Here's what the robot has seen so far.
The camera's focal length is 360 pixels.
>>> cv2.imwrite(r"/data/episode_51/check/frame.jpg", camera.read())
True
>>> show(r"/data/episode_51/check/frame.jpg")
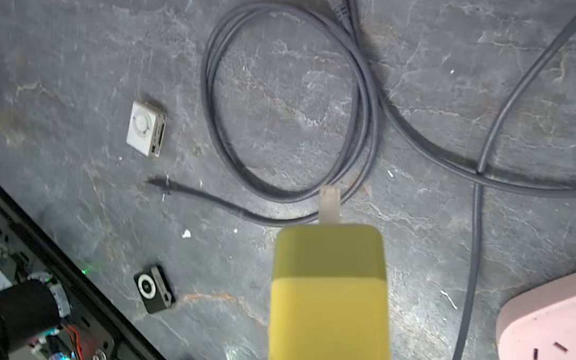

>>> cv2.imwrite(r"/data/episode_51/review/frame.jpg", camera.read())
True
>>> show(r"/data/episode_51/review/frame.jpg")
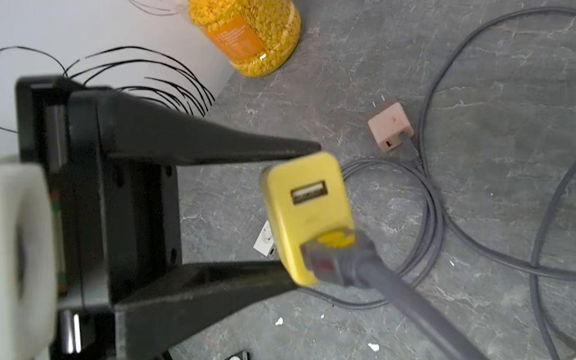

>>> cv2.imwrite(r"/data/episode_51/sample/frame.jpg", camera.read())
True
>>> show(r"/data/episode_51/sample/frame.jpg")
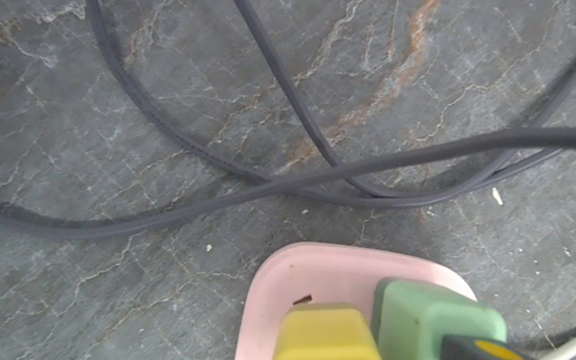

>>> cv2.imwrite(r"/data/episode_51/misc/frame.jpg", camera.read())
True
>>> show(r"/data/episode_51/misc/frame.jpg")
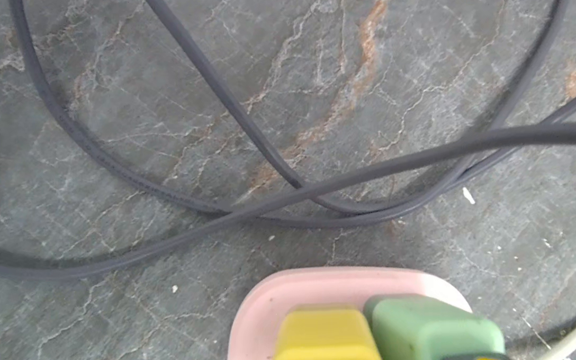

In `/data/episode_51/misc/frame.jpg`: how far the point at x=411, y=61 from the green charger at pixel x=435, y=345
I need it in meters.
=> I get 0.132 m.
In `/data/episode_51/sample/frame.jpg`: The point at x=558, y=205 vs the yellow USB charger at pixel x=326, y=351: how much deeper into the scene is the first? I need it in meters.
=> About 0.091 m further away.
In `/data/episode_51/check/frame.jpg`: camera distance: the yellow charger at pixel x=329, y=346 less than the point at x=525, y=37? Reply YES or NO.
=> YES
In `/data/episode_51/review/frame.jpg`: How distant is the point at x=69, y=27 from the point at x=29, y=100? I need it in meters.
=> About 0.531 m apart.
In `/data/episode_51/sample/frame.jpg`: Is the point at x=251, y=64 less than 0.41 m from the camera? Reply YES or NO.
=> YES
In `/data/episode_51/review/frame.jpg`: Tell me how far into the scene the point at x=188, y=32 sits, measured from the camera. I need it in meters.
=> 0.665 m.
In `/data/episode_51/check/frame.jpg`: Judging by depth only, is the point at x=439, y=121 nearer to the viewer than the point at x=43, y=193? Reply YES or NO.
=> YES
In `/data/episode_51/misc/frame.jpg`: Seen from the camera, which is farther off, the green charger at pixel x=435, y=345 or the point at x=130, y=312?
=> It's the point at x=130, y=312.
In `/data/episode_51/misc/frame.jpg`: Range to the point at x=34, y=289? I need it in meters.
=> 0.163 m, roughly.
